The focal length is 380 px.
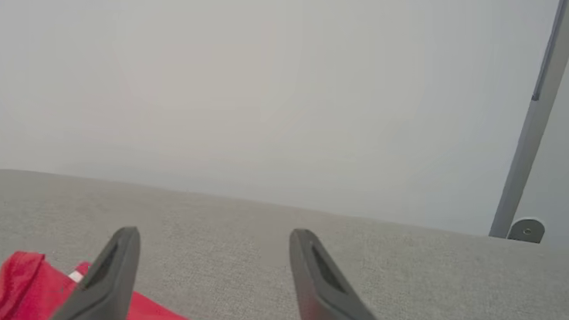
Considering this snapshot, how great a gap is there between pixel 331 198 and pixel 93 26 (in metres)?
0.48

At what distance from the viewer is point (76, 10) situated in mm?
556

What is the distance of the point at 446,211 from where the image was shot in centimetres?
64.3

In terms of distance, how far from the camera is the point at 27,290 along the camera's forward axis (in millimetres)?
222

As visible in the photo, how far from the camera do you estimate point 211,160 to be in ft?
2.15

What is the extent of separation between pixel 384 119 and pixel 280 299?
1.180 feet

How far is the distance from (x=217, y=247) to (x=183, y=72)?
1.088 ft

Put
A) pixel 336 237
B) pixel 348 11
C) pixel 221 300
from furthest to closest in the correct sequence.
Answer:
pixel 348 11
pixel 336 237
pixel 221 300

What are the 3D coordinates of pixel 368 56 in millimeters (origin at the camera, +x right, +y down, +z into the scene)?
(112, -141, 556)

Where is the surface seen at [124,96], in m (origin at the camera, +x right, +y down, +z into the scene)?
(-0.270, -0.108, 0.613)

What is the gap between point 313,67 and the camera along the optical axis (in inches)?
22.43

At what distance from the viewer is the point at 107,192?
47.3 cm

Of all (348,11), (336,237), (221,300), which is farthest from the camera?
(348,11)

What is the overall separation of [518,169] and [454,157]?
0.280 ft

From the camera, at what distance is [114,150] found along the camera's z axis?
25.62 inches

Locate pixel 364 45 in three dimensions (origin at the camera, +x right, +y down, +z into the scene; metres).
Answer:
(0.105, -0.156, 0.551)

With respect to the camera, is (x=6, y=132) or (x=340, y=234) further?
(x=6, y=132)

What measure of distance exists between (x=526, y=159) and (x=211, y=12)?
19.26 inches

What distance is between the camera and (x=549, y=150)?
0.59 m

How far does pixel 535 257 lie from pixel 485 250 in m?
0.04

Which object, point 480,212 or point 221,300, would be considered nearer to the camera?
point 221,300

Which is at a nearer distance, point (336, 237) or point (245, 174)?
point (336, 237)

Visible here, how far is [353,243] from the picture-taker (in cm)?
38.8
